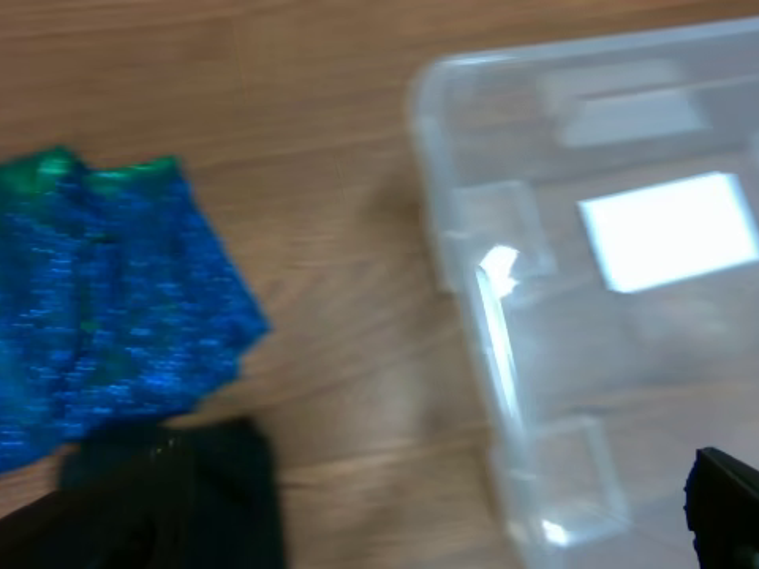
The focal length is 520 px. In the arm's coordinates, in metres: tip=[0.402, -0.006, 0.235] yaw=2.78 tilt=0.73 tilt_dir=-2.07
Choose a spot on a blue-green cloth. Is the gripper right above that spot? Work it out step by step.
Blue-green cloth: at (71, 301)
Spot straight below the gripper: (389, 437)
Gap right in the image ≈ -0.200 m
Gap up in the image ≈ 0.079 m
Image right, in the arm's axes = (cos(yaw), sin(yaw)) = (cos(2.78), sin(2.78)) = (-0.935, 0.354)
Image up, in the arm's axes = (-sin(yaw), cos(yaw)) = (-0.354, -0.935)
Move = gap right × image right + gap up × image up = -0.200 × (-0.935, 0.354) + 0.079 × (-0.354, -0.935) = (0.159, -0.145) m
Goal = tip + move = (0.402, -0.006) + (0.159, -0.145) = (0.561, -0.151) m
Length of the move = √(0.159² + (-0.145)²) = 0.215 m
Lined up (within 0.02 m)? 0.215 ≥ 0.02, so no
